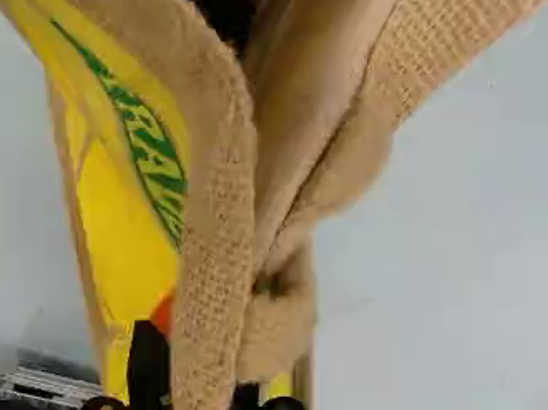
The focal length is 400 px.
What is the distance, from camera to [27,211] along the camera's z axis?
557 mm

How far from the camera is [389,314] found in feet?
2.383

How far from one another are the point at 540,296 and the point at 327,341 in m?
0.374

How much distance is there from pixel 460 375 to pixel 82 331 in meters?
0.689

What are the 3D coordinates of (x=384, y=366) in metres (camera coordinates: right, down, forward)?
(0.195, 0.293, 0.748)

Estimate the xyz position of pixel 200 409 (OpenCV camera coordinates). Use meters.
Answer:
(-0.020, 0.056, 0.102)

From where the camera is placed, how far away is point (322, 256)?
677 mm

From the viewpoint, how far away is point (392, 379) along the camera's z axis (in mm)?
757

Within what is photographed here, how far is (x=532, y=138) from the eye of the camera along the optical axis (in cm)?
70.9

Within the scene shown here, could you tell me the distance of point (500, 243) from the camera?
73.9cm

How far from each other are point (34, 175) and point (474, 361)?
824 millimetres

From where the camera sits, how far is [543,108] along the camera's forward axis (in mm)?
702

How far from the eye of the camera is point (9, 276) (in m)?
0.569

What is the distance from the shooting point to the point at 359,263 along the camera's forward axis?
27.34 inches

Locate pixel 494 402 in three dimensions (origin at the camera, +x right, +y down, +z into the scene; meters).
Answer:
(0.408, 0.376, 0.811)
